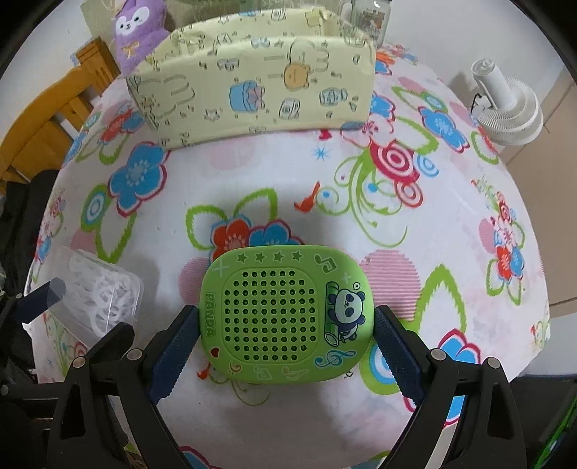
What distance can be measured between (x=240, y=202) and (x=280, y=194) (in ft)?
0.106

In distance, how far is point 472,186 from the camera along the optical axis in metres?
0.178

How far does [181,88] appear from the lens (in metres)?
0.125

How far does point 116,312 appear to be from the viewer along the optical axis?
104 mm

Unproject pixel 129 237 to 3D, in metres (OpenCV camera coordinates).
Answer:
(-0.142, -0.009, 0.163)

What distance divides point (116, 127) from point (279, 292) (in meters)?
0.336

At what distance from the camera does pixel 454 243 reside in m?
0.157

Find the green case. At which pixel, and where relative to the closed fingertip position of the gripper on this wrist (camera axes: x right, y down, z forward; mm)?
(285,318), offset (-2, -2, -24)

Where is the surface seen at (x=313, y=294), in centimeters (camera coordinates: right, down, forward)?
(1.3, 2.4, 10.8)

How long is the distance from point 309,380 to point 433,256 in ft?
0.450

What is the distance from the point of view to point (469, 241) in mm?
158

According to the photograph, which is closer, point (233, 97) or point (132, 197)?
point (233, 97)

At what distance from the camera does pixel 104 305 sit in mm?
102

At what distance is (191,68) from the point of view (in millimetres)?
110

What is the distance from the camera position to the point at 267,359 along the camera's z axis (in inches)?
3.91

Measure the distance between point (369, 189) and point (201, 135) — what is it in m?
0.160

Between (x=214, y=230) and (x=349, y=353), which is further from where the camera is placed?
(x=214, y=230)

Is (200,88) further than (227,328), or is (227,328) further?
(200,88)
